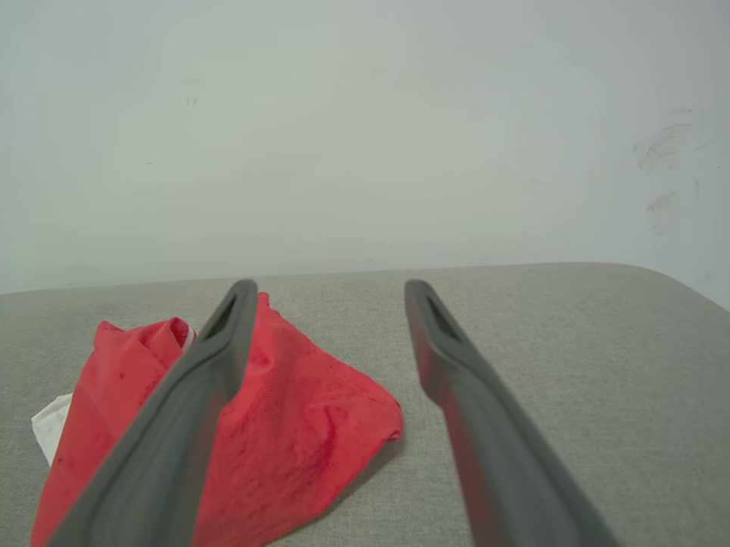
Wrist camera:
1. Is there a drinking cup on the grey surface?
No, there is no drinking cup on the grey surface.
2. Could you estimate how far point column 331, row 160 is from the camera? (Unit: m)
0.619
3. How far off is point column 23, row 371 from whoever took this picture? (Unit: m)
0.329
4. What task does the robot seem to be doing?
Picking up or folding cloth
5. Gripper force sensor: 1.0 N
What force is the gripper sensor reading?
The gripper force sensor reads 1.0 N.
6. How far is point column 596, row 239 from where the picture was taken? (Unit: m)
0.671
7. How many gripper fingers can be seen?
Two fingers
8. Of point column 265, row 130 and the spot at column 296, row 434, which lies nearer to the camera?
spot at column 296, row 434
